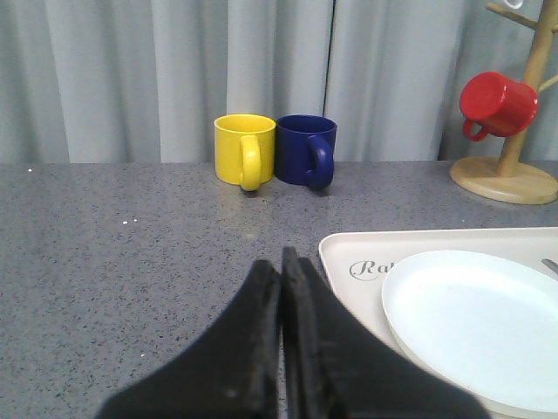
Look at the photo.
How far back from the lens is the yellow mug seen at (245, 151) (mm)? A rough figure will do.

559 mm

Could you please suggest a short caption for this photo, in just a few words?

Colourful mugs on a speckled grey surface

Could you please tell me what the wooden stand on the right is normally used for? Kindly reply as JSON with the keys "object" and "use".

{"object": "wooden stand", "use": "hanging mugs by their handles"}

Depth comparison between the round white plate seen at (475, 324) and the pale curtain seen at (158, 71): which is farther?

the pale curtain

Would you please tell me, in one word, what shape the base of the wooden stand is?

Round

